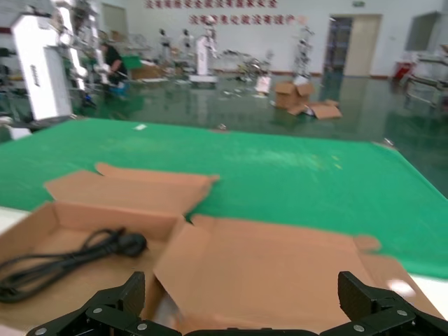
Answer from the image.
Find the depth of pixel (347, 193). around 58 cm
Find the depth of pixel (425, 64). around 434 cm
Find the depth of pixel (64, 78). around 260 cm
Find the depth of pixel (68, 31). around 219 cm
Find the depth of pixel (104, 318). around 10 cm
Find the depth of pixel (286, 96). around 360 cm
